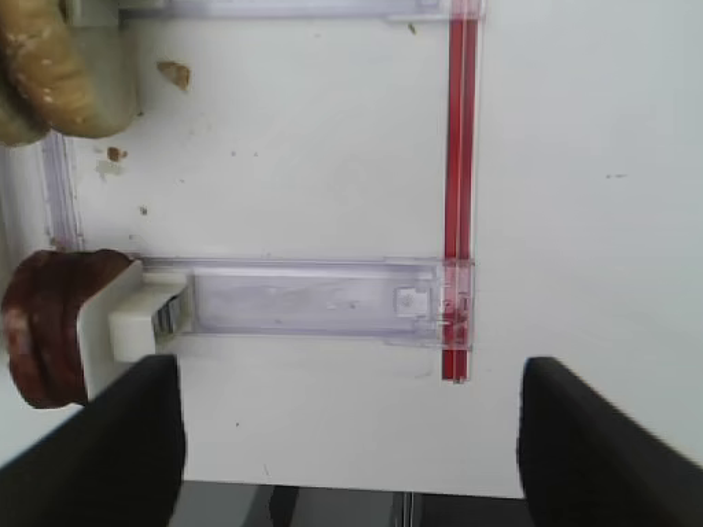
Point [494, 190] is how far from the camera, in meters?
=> Around 0.262 m
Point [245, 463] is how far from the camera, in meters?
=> Around 0.315 m
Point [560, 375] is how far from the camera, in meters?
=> Around 0.107 m
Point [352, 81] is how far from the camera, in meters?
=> Around 0.253 m
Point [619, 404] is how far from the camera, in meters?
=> Around 0.288 m
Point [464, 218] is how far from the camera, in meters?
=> Around 0.267 m
